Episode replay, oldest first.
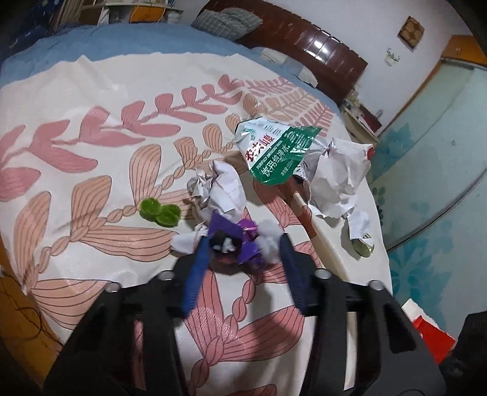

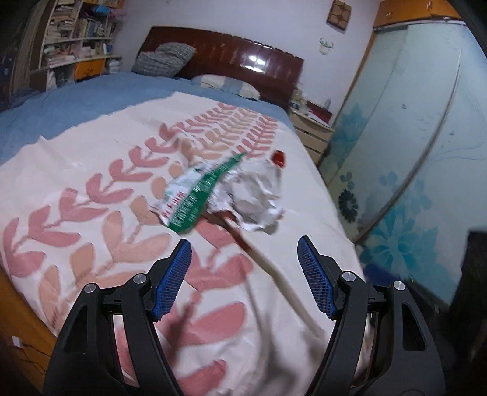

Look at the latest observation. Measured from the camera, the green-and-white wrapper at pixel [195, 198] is 26.6 centimetres away.
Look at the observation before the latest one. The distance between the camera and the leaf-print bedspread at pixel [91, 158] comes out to 14.3 centimetres.
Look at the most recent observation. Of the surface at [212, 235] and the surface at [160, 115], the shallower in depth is the surface at [212, 235].
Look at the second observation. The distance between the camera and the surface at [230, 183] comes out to 28.0 centimetres.
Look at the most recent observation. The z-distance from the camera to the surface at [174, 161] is 41.3 centimetres.
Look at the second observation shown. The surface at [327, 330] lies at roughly 16.0 centimetres from the camera.
